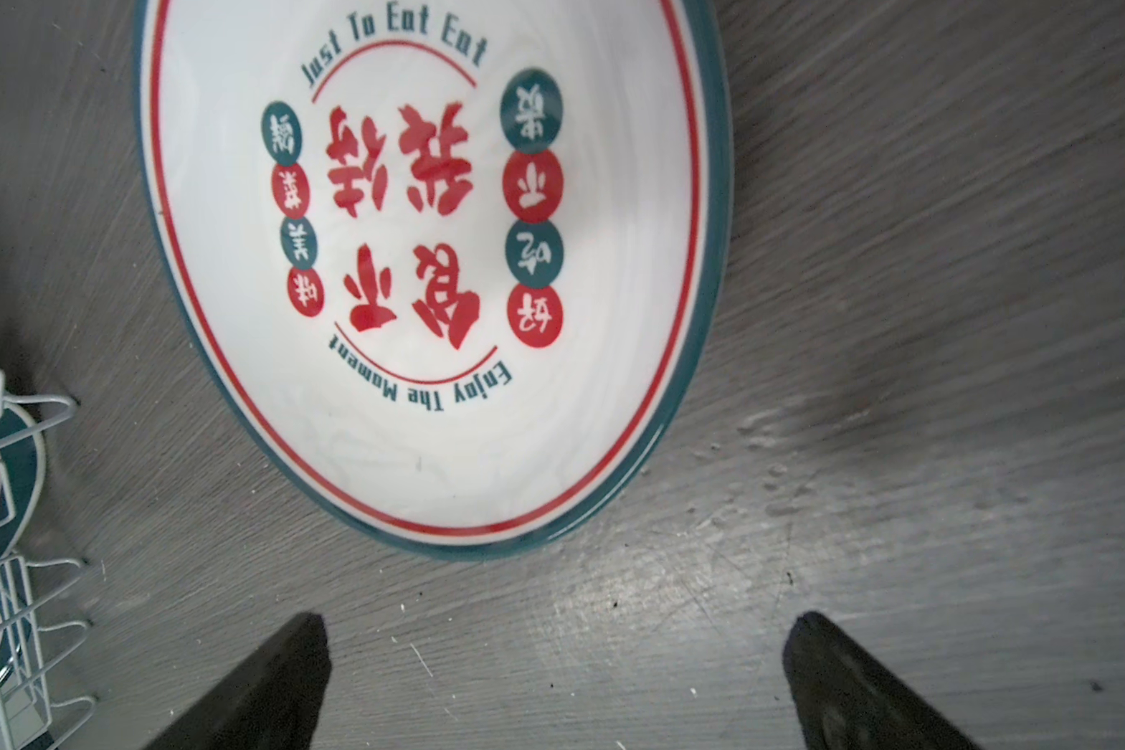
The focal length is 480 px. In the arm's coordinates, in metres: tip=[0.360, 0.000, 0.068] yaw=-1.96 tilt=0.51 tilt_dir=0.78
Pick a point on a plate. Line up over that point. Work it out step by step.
Plate: at (436, 118)
Where the gripper would land: (658, 494)
Error right in the image ≈ -0.064 m
Error up in the image ≈ 0.099 m
Image right, in the arm's axes = (cos(yaw), sin(yaw)) = (cos(-1.96), sin(-1.96)) = (-0.379, -0.925)
Image up, in the arm's axes = (-sin(yaw), cos(yaw)) = (0.925, -0.379)
Move = error right × image right + error up × image up = -0.064 × (-0.379, -0.925) + 0.099 × (0.925, -0.379) = (0.116, 0.022) m
Target = tip + move = (0.360, 0.000) + (0.116, 0.022) = (0.476, 0.022) m
Length of the move = √(0.116² + 0.022²) = 0.118 m
Lined up before the move (within 0.02 m)? 0.118 ≥ 0.02, so no
